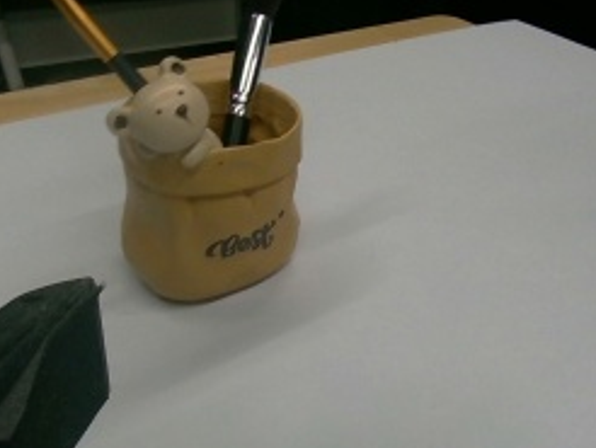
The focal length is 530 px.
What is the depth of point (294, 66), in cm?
46.3
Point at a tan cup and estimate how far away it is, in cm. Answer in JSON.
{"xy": [211, 216], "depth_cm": 21.2}
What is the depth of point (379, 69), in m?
0.47
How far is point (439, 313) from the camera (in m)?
0.25
